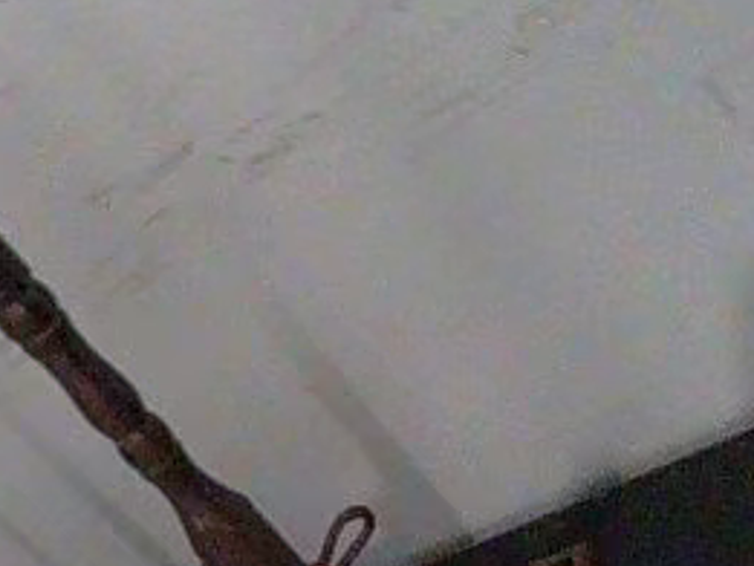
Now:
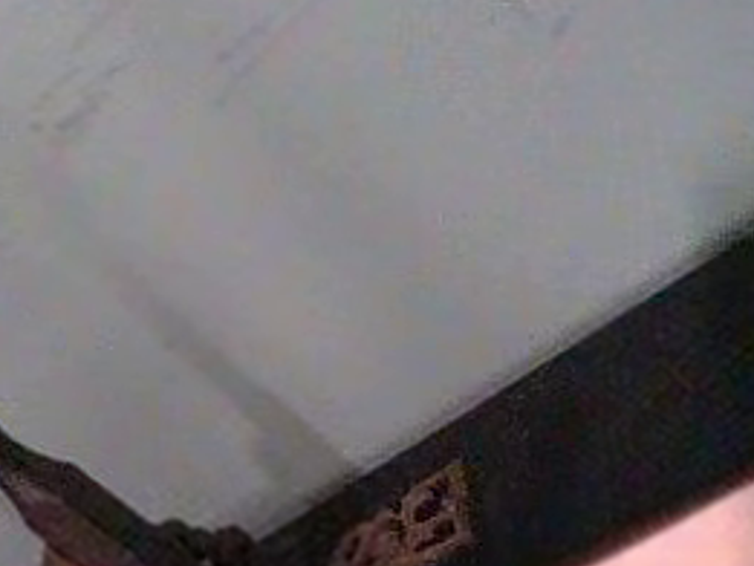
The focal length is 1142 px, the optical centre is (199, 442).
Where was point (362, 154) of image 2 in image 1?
[543, 229]
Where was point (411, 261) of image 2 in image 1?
[570, 340]
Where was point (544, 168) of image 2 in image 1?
[721, 268]
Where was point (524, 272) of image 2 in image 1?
[679, 367]
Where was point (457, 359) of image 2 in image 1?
[595, 442]
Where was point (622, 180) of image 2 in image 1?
out of view
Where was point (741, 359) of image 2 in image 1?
out of view
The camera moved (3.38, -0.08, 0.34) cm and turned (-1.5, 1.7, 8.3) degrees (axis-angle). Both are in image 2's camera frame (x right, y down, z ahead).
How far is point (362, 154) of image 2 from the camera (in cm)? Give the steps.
Same point in image 1: (543, 229)
Lens distortion: small
Corrected for the turn = (543, 229) rotated by (1.5, -1.7, -8.3) degrees = (472, 155)
Parallax in x = 472 − 362 = 110 px
Pixels from centre = 472 − 199 = 273 px
Depth = (focal length × move right − pixels from centre × move ahead) / parallax = (1142 × 3.38 − 273 × 0.34) / 110 = (3859.96 − 92.82) / 110 = 3767.14 / 110 = 34.2 cm
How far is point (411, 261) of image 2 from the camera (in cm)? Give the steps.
Same point in image 1: (570, 340)
Lens distortion: small
Corrected for the turn = (570, 340) rotated by (1.5, -1.7, -8.3) degrees = (514, 261)
Parallax in x = 514 − 411 = 103 px
Pixels from centre = 514 − 199 = 315 px
Depth = (focal length × move right − pixels from centre × move ahead) / parallax = (1142 × 3.38 − 315 × 0.34) / 103 = (3859.96 − 107.1) / 103 = 3752.86 / 103 = 36.4 cm
